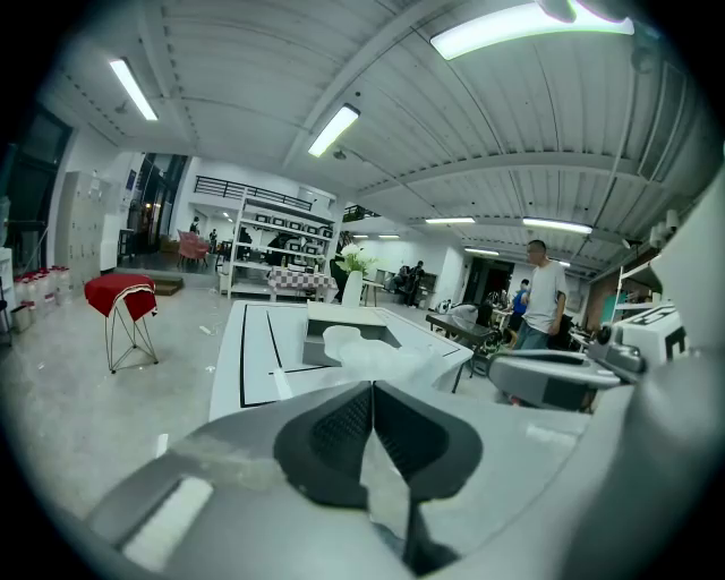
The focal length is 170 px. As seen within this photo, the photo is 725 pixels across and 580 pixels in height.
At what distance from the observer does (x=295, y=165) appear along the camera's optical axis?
2.89 m

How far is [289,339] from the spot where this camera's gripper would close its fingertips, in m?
0.39

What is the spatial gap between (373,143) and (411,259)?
10.595 ft

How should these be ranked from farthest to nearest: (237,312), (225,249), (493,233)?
(493,233), (225,249), (237,312)

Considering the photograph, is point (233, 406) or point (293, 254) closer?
point (233, 406)

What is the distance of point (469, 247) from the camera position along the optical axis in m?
4.45

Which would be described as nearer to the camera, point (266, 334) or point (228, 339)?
point (228, 339)

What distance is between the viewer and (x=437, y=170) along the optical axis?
85.67 inches

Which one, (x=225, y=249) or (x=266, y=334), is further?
(x=225, y=249)

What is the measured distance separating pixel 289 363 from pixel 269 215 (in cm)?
340.3

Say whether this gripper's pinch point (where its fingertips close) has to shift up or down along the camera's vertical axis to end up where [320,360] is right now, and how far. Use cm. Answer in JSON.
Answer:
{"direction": "down", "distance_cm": 9.2}

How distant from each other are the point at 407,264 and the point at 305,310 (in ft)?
14.59

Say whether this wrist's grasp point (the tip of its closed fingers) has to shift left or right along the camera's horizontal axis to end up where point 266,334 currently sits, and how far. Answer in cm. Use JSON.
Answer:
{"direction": "left", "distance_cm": 27.3}

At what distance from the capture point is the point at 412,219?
437.9 cm

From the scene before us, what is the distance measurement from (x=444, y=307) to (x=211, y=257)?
619.8cm

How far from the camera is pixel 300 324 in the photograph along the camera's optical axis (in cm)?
54.1

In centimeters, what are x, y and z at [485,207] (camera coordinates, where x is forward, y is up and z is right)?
(284.8, 175.7, 245.0)

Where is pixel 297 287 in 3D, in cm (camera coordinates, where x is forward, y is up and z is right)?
(205.5, 8.4, -84.6)

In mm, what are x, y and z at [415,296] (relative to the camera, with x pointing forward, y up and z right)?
(4804, -68, 1441)

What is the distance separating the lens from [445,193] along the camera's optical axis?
282.3 centimetres

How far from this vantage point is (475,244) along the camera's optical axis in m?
4.37

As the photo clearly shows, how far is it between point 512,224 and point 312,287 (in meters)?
4.08

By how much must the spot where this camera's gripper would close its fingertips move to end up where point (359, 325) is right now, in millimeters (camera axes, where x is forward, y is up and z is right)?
(380, -39, -23)

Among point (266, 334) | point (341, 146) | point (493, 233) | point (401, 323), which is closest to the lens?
point (266, 334)

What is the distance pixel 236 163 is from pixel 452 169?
387.8cm

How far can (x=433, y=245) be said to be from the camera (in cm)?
452.4

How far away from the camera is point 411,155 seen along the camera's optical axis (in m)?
2.10
